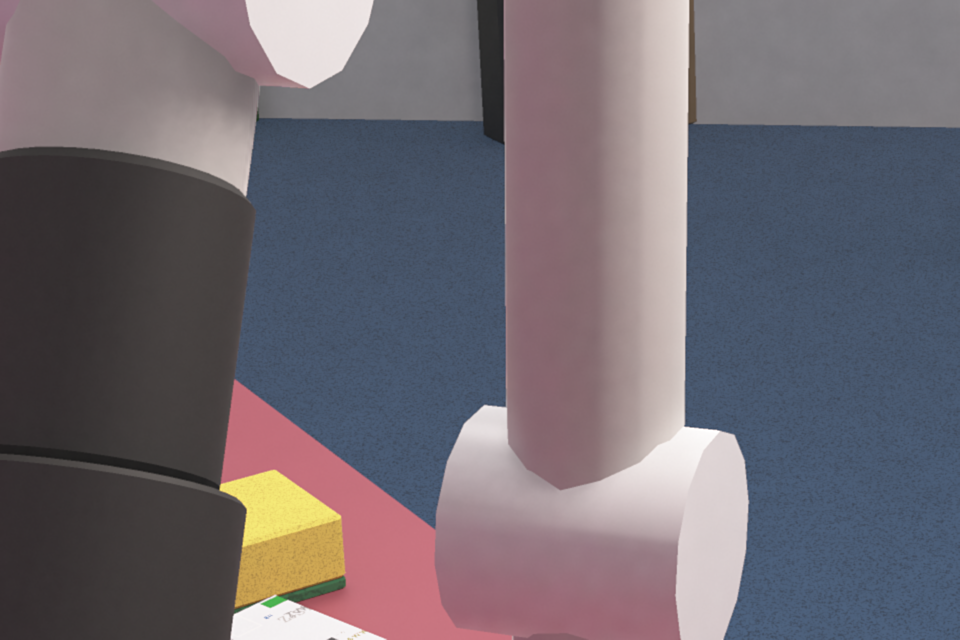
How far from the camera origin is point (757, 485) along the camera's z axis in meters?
2.914

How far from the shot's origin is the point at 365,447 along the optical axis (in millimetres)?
3071

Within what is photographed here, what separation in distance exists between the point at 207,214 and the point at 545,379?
0.302m

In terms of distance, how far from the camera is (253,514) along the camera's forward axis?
1.325 m

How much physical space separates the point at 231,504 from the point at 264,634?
23.37 inches

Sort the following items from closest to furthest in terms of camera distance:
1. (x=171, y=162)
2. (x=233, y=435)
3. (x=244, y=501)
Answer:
(x=171, y=162), (x=244, y=501), (x=233, y=435)

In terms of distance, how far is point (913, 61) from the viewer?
4151mm

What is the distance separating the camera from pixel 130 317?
1.994 ft

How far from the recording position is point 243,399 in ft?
5.193

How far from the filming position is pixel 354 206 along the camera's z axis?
3943mm

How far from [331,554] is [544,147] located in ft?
1.567

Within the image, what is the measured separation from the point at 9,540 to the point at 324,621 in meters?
0.630

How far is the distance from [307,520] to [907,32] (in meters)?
2.972

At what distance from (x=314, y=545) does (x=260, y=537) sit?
30mm

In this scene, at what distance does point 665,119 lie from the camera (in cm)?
89.0

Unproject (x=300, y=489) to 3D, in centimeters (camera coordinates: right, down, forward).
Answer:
(-9.1, 8.6, 135.1)

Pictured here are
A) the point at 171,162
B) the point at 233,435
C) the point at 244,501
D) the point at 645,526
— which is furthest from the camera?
the point at 233,435

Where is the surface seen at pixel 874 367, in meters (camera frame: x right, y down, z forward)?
(0.479, 0.058, 3.227)

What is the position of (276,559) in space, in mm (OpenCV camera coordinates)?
(-100, 118, 1306)

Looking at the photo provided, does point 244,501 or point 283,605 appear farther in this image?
point 244,501

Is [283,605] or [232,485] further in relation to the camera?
[232,485]

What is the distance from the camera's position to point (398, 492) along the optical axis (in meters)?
2.945
